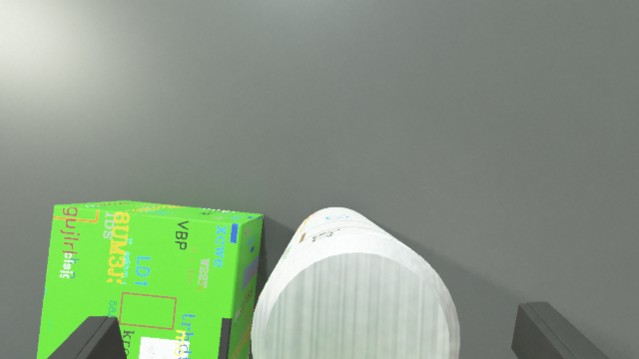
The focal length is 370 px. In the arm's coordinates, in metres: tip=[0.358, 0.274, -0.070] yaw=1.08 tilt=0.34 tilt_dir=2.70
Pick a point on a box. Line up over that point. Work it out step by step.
Box: pixel (154, 277)
Going straight down, the gripper lands at: (319, 330)
Offset right in the picture ≈ -0.074 m
Offset up in the picture ≈ -0.003 m
Picture right, in the arm's axes = (cos(yaw), sin(yaw)) = (cos(1.08), sin(1.08)) = (0.471, 0.882)
Picture up, in the arm's axes = (-sin(yaw), cos(yaw)) = (-0.882, 0.471)
Move = offset right * picture right + offset up * picture up = -0.074 * (0.471, 0.882) + (-0.003) * (-0.882, 0.471) = (-0.032, -0.067) m
New position = tip + move = (0.358, 0.274) + (-0.032, -0.067) = (0.326, 0.207) m
Distance to move = sqrt((-0.032)^2 + (-0.067)^2) = 0.074 m
Already lined up (within 0.02 m)? 0.074 >= 0.02, so no
